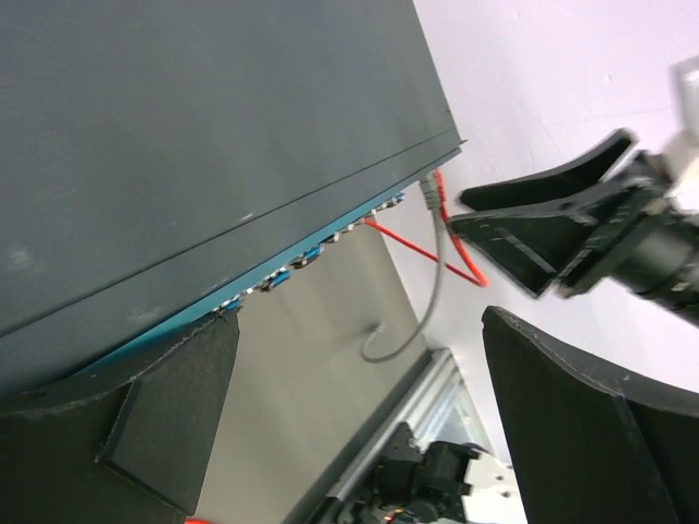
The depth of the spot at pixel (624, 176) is 25 centimeters.
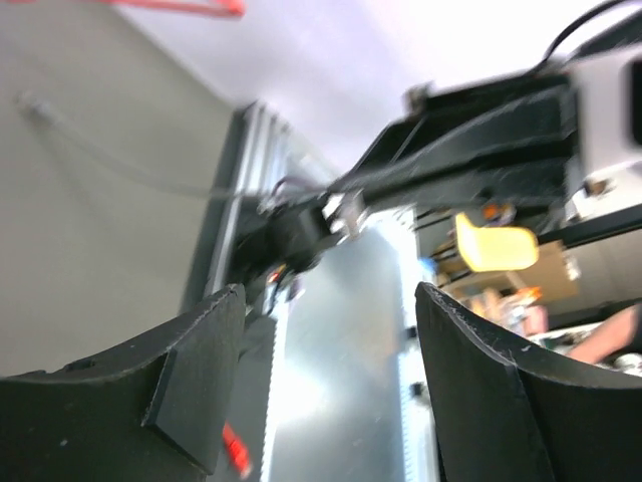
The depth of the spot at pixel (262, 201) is 63 centimeters.
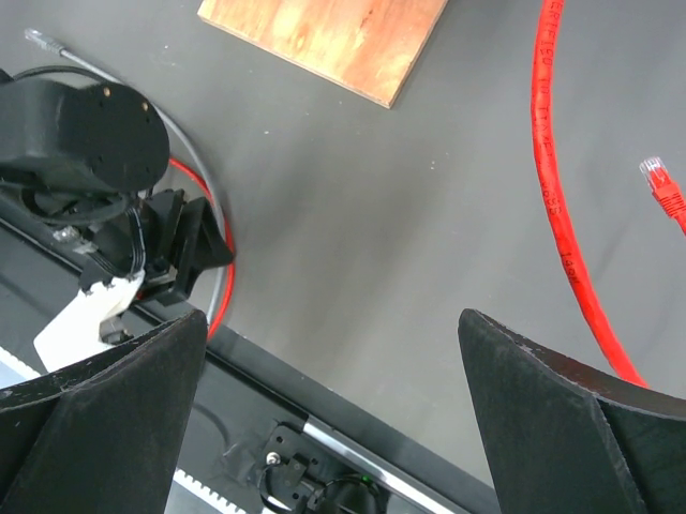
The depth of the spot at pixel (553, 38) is 13 centimeters.
